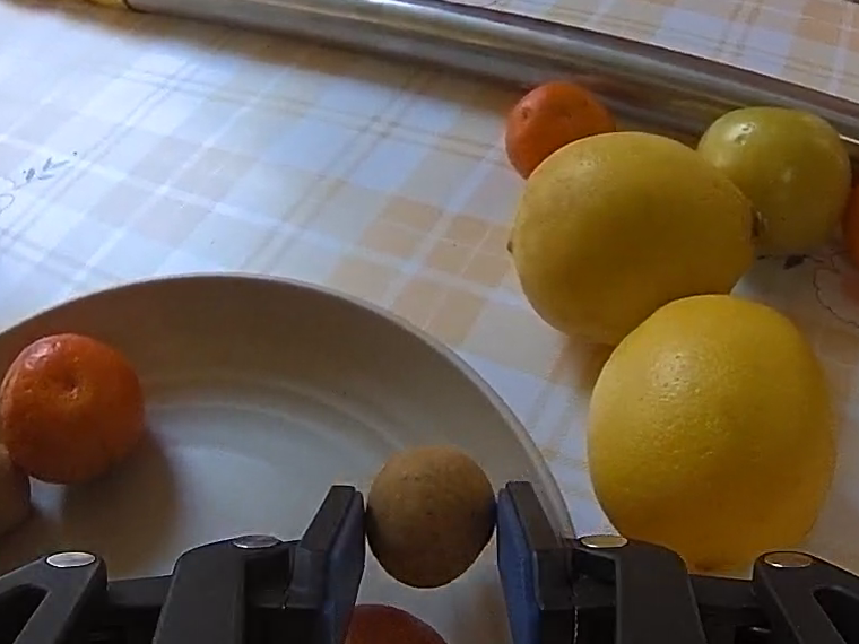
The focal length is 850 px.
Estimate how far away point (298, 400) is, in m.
0.215
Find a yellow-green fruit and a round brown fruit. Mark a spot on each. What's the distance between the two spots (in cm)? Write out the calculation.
Yellow-green fruit: at (783, 180), depth ≈ 21.2 cm
Round brown fruit: at (431, 515), depth ≈ 13.4 cm
Difference across the image ≈ 11.6 cm
Depth difference = 21.2 - 13.4 = 7.8 cm
Straight-line distance = √(difference across the image² + depth difference²) = √(11.6² + 7.8²) = 14.0 cm
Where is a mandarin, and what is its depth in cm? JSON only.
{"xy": [72, 407], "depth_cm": 19.0}
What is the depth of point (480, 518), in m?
0.136
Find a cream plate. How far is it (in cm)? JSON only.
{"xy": [289, 310], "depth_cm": 21.5}
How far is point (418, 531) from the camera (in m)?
0.134
